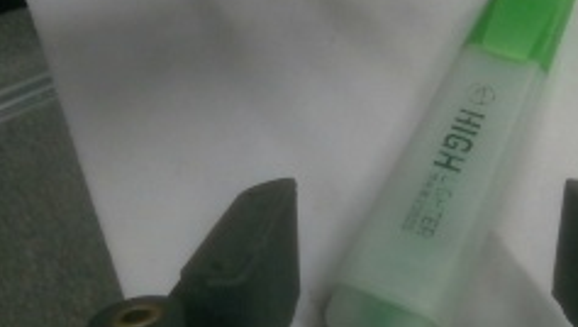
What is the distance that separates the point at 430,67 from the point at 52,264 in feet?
2.98

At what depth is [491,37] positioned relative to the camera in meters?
0.13

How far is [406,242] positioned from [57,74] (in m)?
0.12

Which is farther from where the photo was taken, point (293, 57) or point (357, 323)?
point (293, 57)

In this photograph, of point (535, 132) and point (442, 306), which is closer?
point (442, 306)

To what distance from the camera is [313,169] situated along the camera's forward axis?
0.13 metres

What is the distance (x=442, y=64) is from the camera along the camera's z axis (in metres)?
0.15

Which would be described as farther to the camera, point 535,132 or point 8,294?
point 8,294

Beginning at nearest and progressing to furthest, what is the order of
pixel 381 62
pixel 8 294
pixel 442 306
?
1. pixel 442 306
2. pixel 381 62
3. pixel 8 294

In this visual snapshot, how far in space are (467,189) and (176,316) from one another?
68 mm

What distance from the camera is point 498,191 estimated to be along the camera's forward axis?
11.3 centimetres

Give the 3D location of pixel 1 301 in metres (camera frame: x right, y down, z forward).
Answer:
(-0.444, 0.218, 0.909)

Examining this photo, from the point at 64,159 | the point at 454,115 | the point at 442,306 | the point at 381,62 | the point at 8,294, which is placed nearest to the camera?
the point at 442,306

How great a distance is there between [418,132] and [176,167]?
2.43 inches

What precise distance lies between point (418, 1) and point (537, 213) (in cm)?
8.3

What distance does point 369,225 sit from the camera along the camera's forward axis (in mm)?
108

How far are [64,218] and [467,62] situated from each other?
95.3 centimetres

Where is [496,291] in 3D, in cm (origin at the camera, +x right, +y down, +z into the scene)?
(4.4, 2.7, 10.7)

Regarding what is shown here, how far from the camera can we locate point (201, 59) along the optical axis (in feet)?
0.54

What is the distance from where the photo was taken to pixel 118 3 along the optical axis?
7.26 inches

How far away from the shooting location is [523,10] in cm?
13.8

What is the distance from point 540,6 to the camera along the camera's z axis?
13.9 centimetres

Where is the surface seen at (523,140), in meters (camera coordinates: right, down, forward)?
(0.060, -0.006, 0.129)
